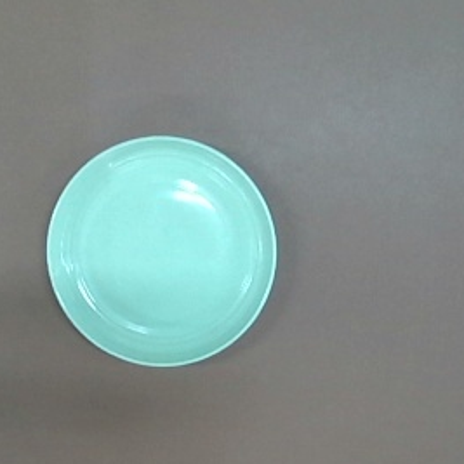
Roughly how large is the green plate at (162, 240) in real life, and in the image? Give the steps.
True span ≈ 20.1 cm
Edge pixels: (161, 136), (161, 365)
Span in pixels = 365 - 136 = 229 px
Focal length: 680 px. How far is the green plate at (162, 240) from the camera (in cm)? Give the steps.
Distance = focal length × true span / span in pixels = 680 × 20.1 / 229 = 59.7 cm
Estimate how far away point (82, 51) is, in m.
0.577
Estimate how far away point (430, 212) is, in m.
0.589
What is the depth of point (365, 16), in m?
0.562
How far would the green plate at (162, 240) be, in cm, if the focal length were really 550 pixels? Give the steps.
Distance = focal length × true span / span in pixels = 550 × 20.1 / 229 = 48.3 cm
